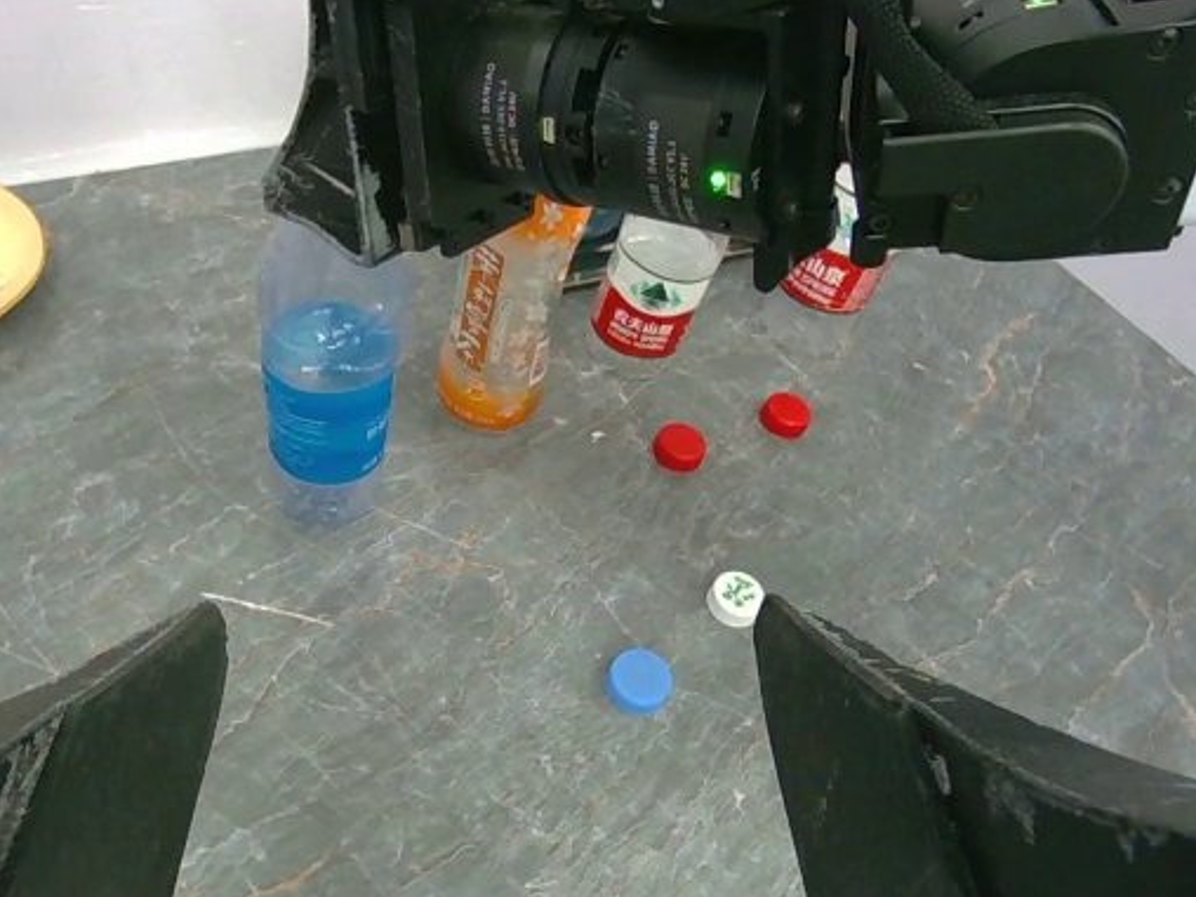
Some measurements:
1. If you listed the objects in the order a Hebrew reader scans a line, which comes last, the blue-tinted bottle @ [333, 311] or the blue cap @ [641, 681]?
The blue-tinted bottle
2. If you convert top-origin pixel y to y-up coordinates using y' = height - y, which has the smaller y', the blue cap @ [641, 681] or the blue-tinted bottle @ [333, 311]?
The blue cap
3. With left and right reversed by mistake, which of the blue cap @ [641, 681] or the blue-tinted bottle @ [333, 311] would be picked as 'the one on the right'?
The blue-tinted bottle
